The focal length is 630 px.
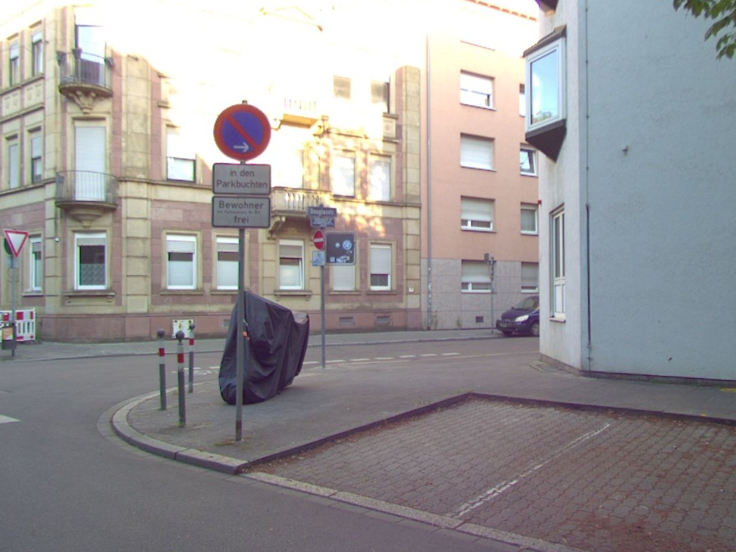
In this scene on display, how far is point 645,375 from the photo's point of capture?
31.4ft

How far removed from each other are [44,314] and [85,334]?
2.06 metres

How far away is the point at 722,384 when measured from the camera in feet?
29.1

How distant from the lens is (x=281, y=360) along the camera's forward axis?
922 cm

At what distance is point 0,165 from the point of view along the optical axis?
2374cm

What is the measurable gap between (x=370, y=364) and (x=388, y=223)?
12.2 m

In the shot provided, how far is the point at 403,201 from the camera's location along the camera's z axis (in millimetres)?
26081

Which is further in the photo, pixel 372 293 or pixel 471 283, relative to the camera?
pixel 471 283

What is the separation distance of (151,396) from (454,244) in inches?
746

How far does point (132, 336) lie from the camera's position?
20.7 meters

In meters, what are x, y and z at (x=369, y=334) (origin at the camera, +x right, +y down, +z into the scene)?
(0.11, 2.23, 25.00)

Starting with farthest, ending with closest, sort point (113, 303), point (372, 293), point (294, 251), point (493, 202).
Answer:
point (493, 202), point (372, 293), point (294, 251), point (113, 303)

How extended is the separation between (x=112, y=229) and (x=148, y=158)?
2589 mm

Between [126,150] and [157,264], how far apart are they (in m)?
3.67

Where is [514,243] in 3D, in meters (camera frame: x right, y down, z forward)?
(6.83, -1.43, 28.92)

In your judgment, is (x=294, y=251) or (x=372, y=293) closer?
(x=294, y=251)

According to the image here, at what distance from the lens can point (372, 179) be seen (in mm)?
25686

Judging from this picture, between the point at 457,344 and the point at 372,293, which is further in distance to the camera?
the point at 372,293

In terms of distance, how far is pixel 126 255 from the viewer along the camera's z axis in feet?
68.3

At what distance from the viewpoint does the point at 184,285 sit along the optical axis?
22.0 m

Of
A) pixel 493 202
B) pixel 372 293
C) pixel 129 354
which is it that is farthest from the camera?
pixel 493 202

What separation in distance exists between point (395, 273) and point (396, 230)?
5.64 ft

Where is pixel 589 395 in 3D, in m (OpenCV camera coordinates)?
(3.02, 1.58, 8.44)
